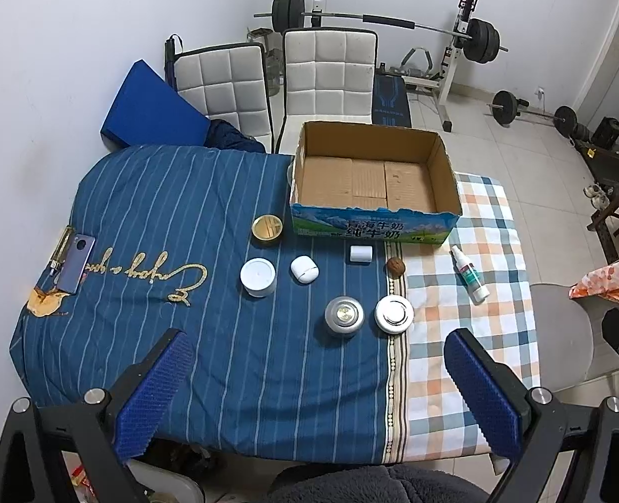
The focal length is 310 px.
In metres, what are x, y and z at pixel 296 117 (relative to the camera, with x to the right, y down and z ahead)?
(-0.061, -0.593, 1.268)

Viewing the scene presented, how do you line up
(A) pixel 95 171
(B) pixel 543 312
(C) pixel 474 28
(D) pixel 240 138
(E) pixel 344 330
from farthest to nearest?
(C) pixel 474 28 → (D) pixel 240 138 → (B) pixel 543 312 → (A) pixel 95 171 → (E) pixel 344 330

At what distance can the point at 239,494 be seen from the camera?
868mm

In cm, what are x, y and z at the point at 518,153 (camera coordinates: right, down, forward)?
(152.2, -70.1, 177.0)

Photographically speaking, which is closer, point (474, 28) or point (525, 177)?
point (474, 28)

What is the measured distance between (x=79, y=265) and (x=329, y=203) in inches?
23.72

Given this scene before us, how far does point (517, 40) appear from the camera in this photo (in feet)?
4.922

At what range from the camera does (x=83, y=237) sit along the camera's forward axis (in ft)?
1.968

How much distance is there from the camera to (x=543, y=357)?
71.7 centimetres

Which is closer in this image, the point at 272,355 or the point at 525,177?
the point at 272,355

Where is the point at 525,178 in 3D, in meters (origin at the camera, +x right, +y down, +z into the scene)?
(1.453, -0.480, 1.652)

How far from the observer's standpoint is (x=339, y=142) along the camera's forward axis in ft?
2.280

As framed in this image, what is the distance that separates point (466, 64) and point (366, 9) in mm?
898

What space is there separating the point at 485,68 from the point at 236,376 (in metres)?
2.606

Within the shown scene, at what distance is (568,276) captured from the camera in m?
1.295

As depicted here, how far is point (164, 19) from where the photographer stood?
78.9 cm

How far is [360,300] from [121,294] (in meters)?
0.486

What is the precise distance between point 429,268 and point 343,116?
93.3 cm

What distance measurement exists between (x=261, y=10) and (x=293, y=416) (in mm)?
2310

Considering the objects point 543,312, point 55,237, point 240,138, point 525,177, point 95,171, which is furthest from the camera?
point 525,177

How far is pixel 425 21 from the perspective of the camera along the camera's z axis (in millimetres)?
1595

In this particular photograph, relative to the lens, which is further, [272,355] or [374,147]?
[374,147]

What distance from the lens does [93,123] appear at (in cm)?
64.0
